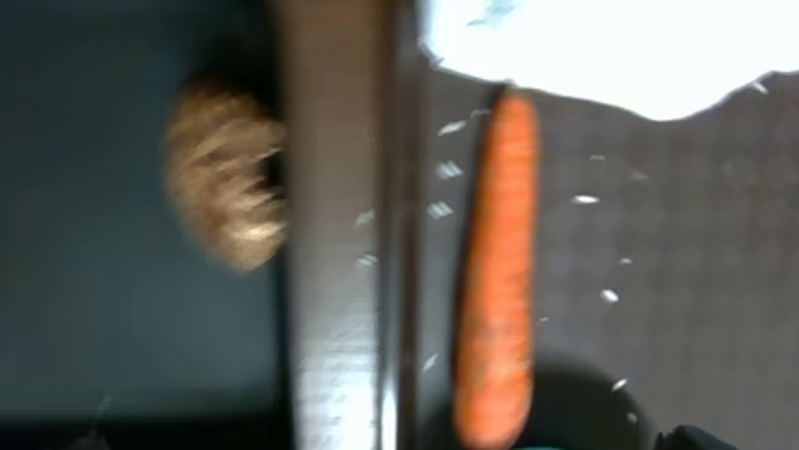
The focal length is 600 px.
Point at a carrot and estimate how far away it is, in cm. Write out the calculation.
Pixel: (495, 355)
Endpoints: (466, 271), (532, 274)
Span in the image = √((532 − 466)² + (274 − 271)²) = 66 px
True span ≈ 2.4 cm
Depth = focal length × true span / span in the image = 600 × 2.4 / 66 = 21.8 cm
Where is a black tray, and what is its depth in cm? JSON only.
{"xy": [19, 314], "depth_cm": 22.0}
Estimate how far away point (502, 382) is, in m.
0.218
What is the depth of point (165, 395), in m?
0.235
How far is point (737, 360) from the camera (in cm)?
25.6
